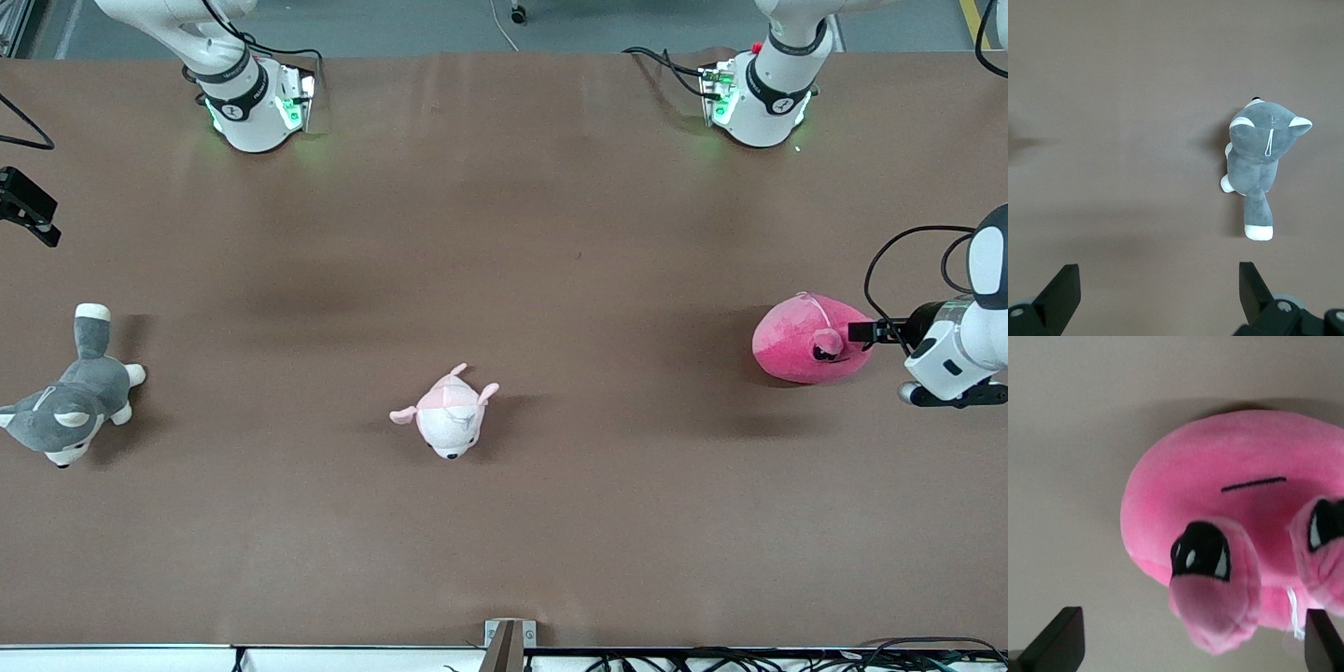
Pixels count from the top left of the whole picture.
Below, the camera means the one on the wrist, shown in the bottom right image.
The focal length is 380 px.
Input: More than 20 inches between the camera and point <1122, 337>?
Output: no
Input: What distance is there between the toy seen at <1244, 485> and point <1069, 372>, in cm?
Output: 17.8 centimeters
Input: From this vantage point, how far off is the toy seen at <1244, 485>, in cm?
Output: 19.7 centimeters or so.
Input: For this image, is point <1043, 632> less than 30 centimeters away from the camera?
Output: yes
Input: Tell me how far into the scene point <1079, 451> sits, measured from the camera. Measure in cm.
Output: Depth: 33.0 centimeters.
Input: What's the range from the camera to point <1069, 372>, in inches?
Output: Around 11.6 inches.
